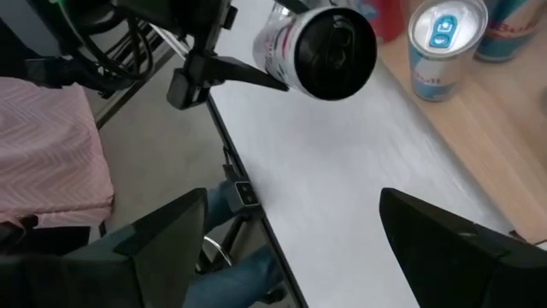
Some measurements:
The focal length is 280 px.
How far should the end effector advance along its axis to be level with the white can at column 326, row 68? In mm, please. 73 millimeters.
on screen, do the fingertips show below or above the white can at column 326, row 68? Below.
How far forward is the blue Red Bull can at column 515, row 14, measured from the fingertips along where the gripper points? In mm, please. 144 millimeters.
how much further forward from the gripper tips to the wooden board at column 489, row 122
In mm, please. 192 millimeters.
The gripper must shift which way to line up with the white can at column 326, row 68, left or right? Right.
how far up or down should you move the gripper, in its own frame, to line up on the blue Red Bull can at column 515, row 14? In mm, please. Up 83 millimeters.
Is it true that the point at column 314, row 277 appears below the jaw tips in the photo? Yes.
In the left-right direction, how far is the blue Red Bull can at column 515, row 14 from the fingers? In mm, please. Right 180 millimeters.
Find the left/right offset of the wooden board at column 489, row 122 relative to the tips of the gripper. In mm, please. Right 223 millimeters.
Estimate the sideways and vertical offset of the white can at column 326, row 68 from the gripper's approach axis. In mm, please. Right 21 millimeters, then up 46 millimeters.
